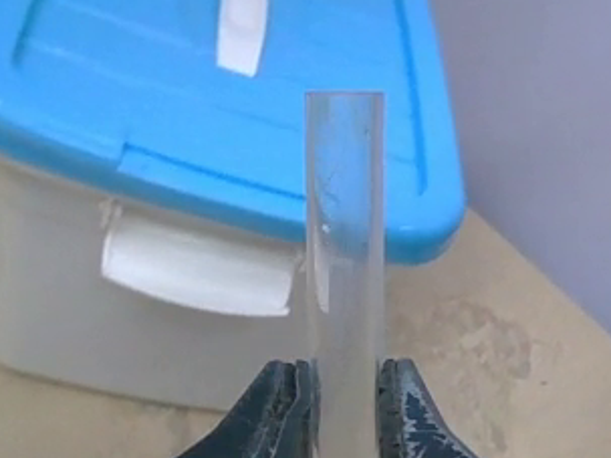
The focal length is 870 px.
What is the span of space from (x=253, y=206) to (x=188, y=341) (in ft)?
0.405

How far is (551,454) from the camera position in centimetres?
57.0

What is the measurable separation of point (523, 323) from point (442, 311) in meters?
0.071

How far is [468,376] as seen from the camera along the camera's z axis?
1.954 ft

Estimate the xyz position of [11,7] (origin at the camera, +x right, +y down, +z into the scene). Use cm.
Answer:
(-12.6, -9.6, 39.0)

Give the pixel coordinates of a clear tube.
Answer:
[345, 285]

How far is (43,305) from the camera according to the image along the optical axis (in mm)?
441

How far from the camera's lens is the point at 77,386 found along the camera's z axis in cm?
49.2

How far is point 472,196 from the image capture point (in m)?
0.793

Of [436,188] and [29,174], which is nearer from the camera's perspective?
[29,174]

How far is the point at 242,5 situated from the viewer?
1.558 feet

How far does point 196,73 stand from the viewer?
0.416 metres

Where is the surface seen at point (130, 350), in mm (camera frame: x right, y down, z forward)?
(-90, 63, 464)

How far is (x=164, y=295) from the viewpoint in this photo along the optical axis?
1.234 ft

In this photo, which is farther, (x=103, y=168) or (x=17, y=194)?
(x=17, y=194)

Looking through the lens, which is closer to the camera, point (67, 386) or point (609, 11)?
point (67, 386)

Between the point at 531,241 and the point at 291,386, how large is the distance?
670 mm

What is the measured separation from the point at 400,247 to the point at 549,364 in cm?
30.1
